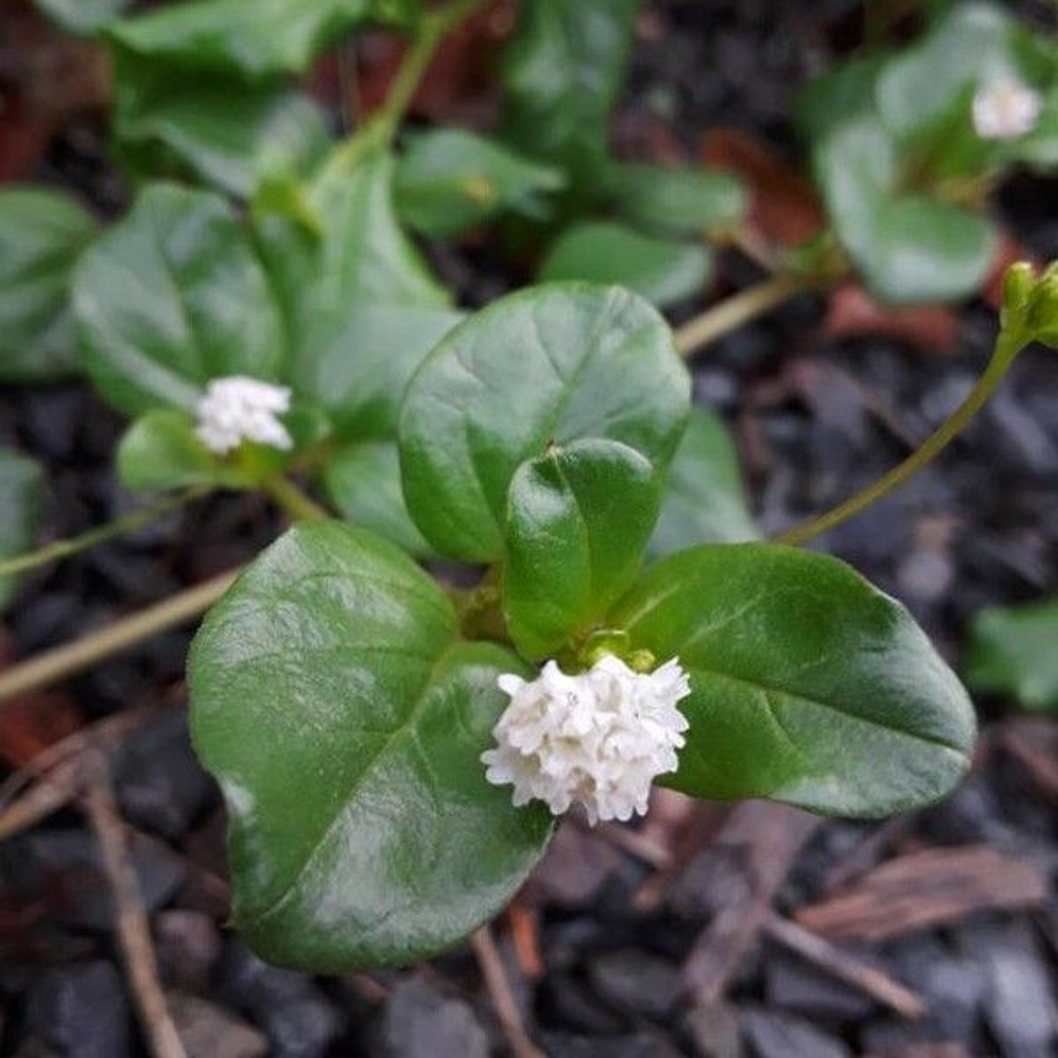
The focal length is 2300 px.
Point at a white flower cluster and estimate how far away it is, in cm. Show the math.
Position in the image: (589, 737)
Opposite edges: (484, 762), (683, 715)
Size in pixels = √((683 - 484)² + (762 - 715)²) = 204 px
Actual size ≈ 1.4 cm
Depth = focal length · actual size / size in pixels = 2300 · 1.4 / 204 = 15.8 cm
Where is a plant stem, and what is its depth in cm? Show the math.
Position in the image: (919, 454)
Opposite edges: (789, 543), (1025, 344)
Size in pixels = √((1025 - 789)² + (543 - 344)²) = 309 px
Actual size ≈ 2.3 cm
Depth = focal length · actual size / size in pixels = 2300 · 2.3 / 309 = 17.1 cm
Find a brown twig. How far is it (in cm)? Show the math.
Position in the image: (748, 894)
Opposite edges: (699, 1002), (782, 804)
Size in pixels = √((782 - 699)² + (1002 - 804)²) = 215 px
Actual size ≈ 2.1 cm
Depth = focal length · actual size / size in pixels = 2300 · 2.1 / 215 = 22.5 cm
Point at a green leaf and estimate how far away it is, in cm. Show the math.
Position in the image: (355, 755)
Opposite edges: (302, 526), (401, 960)
Size in pixels = √((401 - 302)² + (960 - 526)²) = 445 px
Actual size ≈ 3.1 cm
Depth = focal length · actual size / size in pixels = 2300 · 3.1 / 445 = 16.0 cm
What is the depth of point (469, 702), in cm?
17.1
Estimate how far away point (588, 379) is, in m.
0.182
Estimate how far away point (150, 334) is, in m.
0.213
